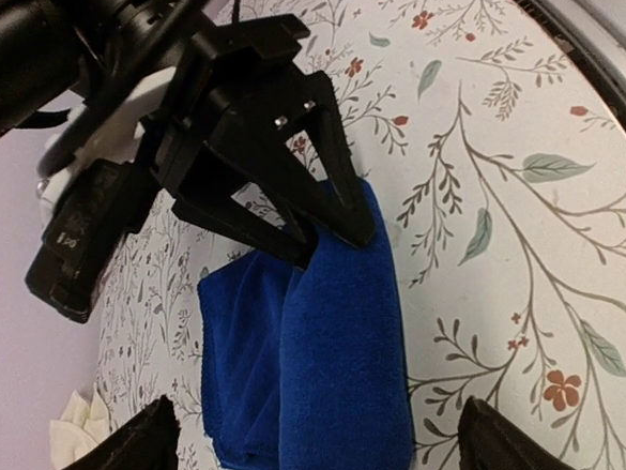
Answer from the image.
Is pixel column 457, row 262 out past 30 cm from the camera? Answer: No.
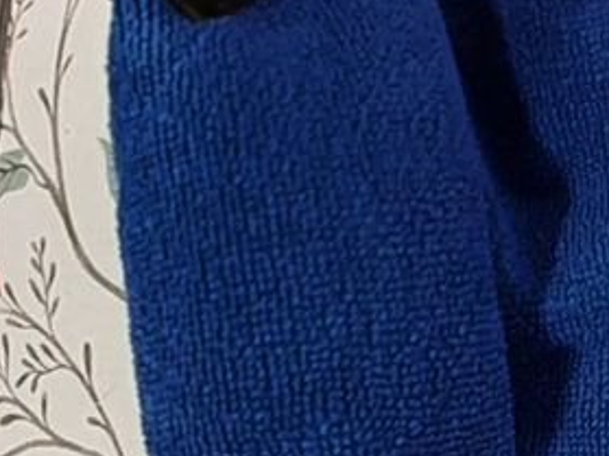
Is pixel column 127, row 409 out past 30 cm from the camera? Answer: No.
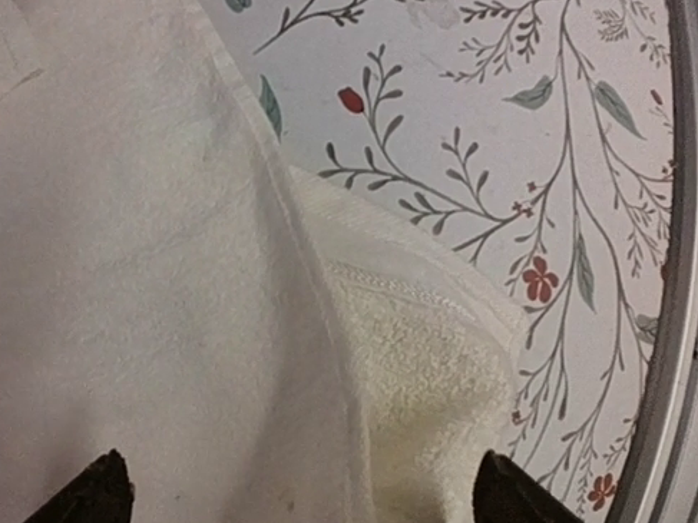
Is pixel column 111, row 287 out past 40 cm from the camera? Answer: No.
